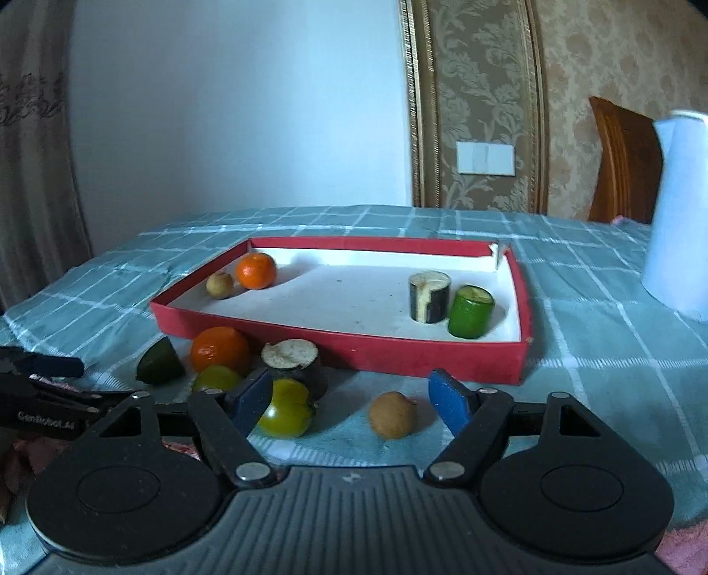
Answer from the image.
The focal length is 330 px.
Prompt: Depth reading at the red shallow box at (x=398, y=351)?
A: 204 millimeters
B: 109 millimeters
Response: A

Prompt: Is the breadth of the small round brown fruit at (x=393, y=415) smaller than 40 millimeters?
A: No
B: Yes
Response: B

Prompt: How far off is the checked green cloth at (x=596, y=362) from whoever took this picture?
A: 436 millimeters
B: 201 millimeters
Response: B

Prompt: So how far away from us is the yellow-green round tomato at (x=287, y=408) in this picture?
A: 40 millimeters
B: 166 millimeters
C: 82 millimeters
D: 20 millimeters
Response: B

